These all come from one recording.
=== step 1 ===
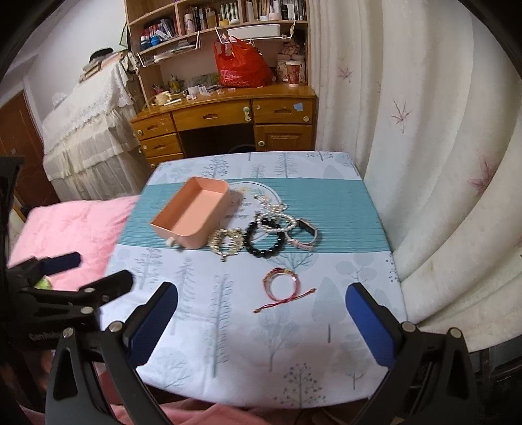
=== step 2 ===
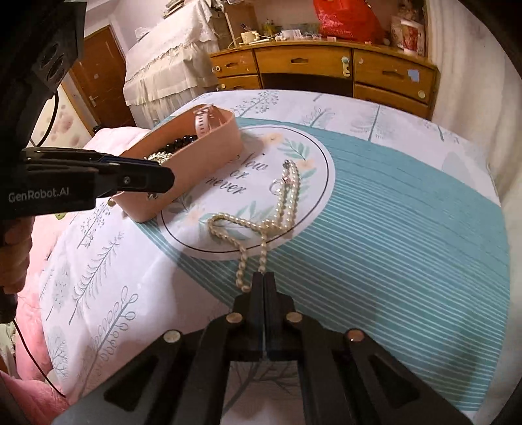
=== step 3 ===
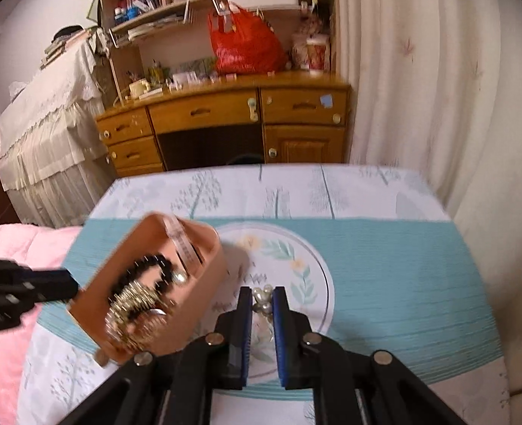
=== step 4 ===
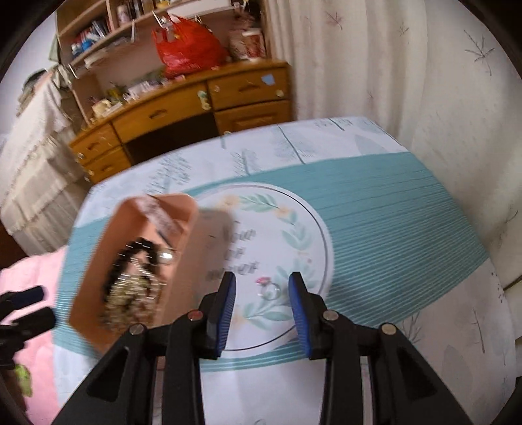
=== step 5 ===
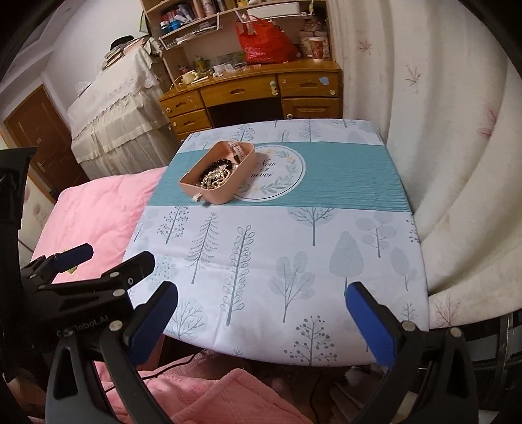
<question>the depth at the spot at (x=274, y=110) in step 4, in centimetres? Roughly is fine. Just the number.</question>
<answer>79</answer>
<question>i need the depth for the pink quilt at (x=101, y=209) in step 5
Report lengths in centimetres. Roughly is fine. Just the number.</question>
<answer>79</answer>
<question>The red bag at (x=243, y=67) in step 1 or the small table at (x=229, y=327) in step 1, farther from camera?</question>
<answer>red bag</answer>
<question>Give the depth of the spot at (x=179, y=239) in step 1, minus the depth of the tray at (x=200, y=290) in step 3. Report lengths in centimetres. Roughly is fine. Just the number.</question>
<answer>17</answer>
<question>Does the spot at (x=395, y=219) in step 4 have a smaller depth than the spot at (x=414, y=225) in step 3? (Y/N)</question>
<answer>Y.</answer>
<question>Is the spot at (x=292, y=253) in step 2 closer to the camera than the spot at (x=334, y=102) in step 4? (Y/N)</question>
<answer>Y.</answer>
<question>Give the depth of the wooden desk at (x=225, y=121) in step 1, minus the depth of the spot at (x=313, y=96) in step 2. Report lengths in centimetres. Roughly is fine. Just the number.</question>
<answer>73</answer>
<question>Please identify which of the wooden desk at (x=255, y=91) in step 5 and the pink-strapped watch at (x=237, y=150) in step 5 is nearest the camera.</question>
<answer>pink-strapped watch</answer>
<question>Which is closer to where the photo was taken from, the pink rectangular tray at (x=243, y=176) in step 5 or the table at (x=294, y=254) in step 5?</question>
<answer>table</answer>
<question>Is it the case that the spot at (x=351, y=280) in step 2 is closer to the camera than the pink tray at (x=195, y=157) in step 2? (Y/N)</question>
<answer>Y.</answer>
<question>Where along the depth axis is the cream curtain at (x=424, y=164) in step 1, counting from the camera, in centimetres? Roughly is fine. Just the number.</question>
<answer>25</answer>
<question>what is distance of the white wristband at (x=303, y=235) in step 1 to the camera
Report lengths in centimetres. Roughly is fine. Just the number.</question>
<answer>40</answer>
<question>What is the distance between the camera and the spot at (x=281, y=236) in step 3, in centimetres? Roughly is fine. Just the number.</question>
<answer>30</answer>
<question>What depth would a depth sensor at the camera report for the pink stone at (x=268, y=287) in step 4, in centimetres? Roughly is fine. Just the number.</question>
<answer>17</answer>
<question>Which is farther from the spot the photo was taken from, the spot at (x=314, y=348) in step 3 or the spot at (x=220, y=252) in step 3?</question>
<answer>spot at (x=220, y=252) in step 3</answer>
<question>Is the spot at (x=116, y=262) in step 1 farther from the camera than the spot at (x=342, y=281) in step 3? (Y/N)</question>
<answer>Y.</answer>
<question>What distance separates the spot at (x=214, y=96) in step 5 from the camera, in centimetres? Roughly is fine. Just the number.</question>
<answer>102</answer>
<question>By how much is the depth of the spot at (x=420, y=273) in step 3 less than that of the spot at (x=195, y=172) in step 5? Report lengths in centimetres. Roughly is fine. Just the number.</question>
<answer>25</answer>
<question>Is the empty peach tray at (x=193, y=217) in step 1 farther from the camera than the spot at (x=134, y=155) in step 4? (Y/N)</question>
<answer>N.</answer>
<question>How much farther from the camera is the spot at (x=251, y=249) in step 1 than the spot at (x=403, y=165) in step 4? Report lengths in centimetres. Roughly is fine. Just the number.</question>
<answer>14</answer>
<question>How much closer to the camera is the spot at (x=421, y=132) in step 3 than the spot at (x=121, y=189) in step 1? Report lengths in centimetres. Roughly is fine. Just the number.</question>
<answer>92</answer>
